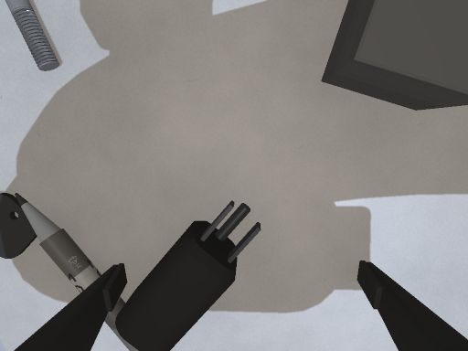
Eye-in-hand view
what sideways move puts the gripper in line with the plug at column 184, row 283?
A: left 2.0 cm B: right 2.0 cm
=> A
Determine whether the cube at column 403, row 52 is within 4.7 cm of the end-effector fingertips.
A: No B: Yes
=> A
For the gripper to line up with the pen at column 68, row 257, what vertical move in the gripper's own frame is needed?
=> Up 0.8 cm.
